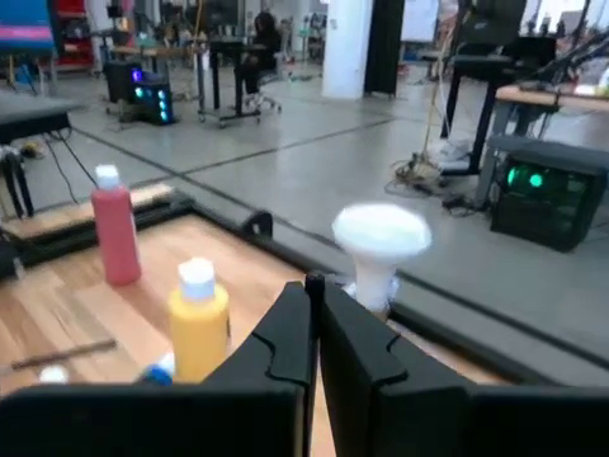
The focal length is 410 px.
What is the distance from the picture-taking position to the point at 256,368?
0.062 m

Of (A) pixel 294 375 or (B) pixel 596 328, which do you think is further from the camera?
(B) pixel 596 328

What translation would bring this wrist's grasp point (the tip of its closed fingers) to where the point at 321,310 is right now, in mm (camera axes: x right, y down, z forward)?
(1, -1, -19)

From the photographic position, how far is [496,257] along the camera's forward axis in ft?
8.002

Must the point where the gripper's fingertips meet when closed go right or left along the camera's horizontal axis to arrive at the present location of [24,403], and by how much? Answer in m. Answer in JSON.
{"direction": "left", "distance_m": 0.026}

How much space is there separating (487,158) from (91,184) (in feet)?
9.537

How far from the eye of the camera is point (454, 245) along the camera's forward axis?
2543mm

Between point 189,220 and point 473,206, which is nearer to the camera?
point 189,220

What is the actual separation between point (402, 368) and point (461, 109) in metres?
4.140

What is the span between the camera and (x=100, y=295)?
541 mm

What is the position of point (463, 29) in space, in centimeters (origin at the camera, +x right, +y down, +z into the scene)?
(117.8, -147.7, 315.2)

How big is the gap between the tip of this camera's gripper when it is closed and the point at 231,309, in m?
0.447

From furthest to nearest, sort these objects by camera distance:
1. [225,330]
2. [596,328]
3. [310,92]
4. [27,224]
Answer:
[310,92] > [596,328] > [27,224] > [225,330]

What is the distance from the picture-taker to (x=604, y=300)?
2.108 meters

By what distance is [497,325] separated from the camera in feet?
6.111

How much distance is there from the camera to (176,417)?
34mm

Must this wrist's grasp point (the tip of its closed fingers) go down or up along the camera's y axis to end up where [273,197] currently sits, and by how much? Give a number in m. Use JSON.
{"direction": "up", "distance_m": 0.249}

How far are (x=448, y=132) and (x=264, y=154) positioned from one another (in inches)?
65.32

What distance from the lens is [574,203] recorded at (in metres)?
2.464

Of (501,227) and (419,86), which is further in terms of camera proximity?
(419,86)

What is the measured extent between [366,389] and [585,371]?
196.9cm

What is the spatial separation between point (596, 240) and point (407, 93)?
4.633 metres

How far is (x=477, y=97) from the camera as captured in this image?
3776 mm

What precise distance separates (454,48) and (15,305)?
134.46 inches

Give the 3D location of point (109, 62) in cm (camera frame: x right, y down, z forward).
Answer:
(-236.4, -200.8, 482.1)

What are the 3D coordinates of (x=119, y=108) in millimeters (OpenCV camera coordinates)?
(-2310, -1498, 4985)

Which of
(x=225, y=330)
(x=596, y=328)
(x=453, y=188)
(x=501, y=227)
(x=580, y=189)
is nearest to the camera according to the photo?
(x=225, y=330)
